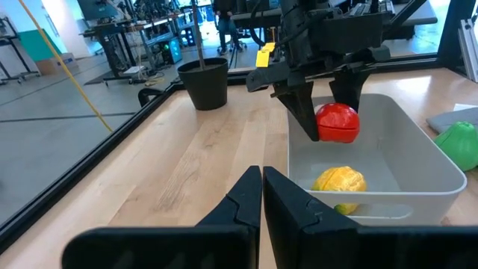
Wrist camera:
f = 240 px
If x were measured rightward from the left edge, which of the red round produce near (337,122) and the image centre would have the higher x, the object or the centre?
The object

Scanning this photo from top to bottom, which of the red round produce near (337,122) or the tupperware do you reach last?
The tupperware

